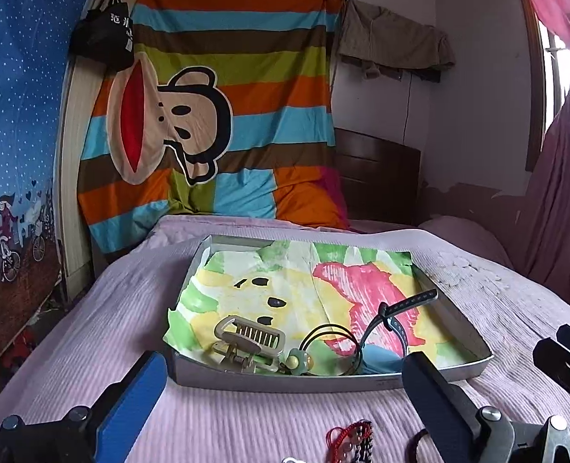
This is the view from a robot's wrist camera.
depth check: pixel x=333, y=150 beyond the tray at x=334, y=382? Yes.
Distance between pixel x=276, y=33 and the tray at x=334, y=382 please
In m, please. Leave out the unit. 1.80
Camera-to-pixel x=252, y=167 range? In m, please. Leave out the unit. 1.35
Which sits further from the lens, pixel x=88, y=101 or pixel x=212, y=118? pixel x=212, y=118
